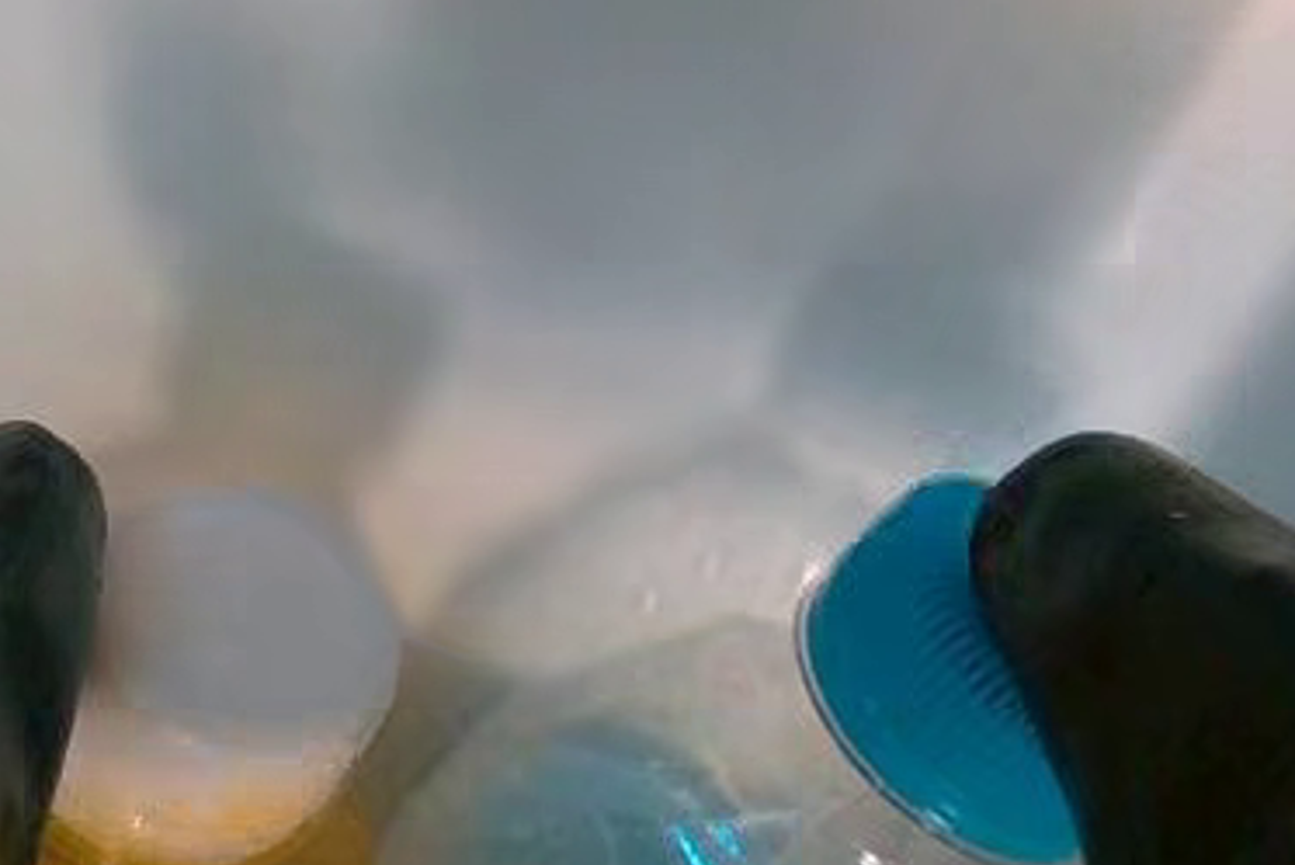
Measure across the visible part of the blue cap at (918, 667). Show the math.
Actual size ≈ 2.4 cm
Endpoints: (881, 516), (963, 850)
Apparent size = sqrt((963 - 881)^2 + (850 - 516)^2) = 344 px
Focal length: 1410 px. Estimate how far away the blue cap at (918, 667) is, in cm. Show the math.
Depth = focal length * actual size / apparent size = 1410 * 2.4 / 344 = 9.8 cm
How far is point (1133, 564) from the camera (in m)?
0.084
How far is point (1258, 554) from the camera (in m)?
0.077
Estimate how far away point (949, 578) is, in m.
0.102
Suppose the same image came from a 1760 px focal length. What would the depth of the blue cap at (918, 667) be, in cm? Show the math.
Depth = focal length * actual size / apparent size = 1760 * 2.4 / 344 = 12.3 cm
